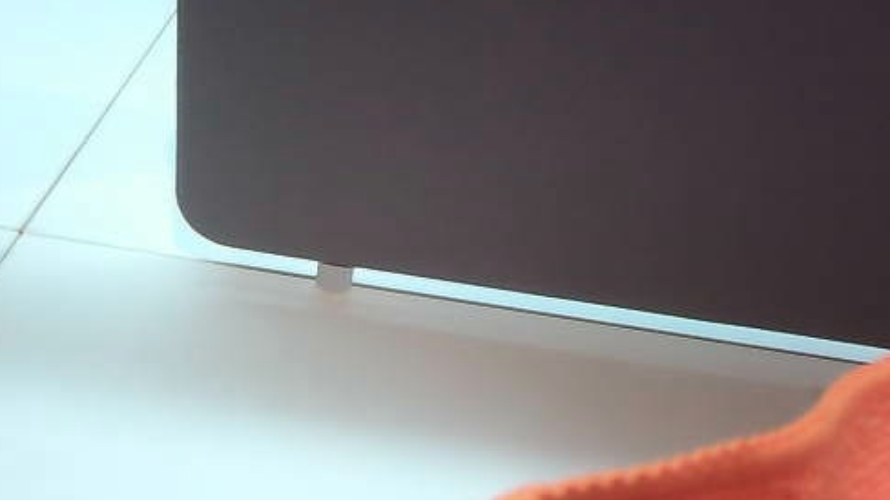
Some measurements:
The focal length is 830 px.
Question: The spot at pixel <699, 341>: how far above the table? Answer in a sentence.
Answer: Its height is 0.000m.

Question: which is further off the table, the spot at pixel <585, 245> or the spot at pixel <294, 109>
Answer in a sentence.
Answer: The spot at pixel <294, 109> is higher.

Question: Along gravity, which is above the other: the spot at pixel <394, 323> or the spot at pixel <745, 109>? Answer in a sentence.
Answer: The spot at pixel <745, 109> is higher.

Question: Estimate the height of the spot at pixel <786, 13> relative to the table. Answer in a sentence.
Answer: Its height is 0.212m.

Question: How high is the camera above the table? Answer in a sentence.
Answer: The camera is at 0.319m.

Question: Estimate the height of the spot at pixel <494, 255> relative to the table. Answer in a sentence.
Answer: Its height is 0.047m.

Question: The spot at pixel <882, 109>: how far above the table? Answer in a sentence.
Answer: It's 0.173m up.

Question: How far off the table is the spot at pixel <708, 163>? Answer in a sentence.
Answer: It's 0.128m up.

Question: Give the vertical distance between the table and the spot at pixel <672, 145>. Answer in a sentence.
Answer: Its height is 0.135m.

